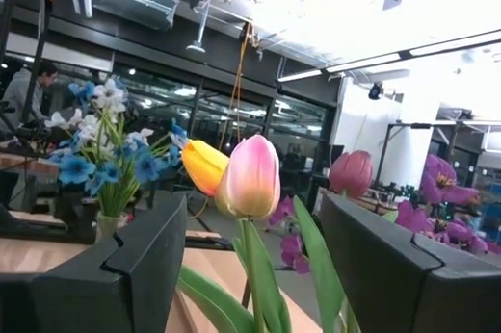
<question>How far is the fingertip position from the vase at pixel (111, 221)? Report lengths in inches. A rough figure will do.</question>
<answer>17</answer>
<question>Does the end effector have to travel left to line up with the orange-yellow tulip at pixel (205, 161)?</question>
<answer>yes</answer>
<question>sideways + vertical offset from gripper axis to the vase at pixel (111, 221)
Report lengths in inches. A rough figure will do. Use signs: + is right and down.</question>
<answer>(-8, 8)</answer>
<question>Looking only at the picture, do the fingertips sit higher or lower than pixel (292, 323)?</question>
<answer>higher</answer>
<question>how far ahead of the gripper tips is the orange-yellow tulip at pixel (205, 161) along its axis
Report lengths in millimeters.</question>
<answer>122</answer>
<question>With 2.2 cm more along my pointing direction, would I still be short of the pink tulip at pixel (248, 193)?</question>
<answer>yes</answer>
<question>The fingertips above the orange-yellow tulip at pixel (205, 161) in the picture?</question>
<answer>no</answer>
